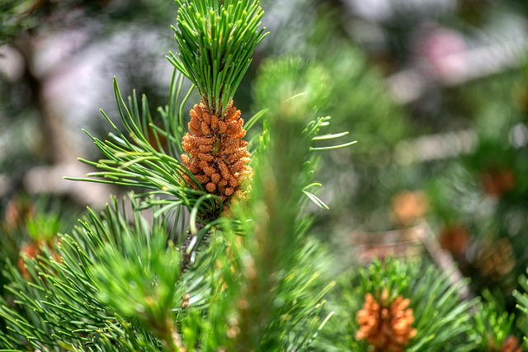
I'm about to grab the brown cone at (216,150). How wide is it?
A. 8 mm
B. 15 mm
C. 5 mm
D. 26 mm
D
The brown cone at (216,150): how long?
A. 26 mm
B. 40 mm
B
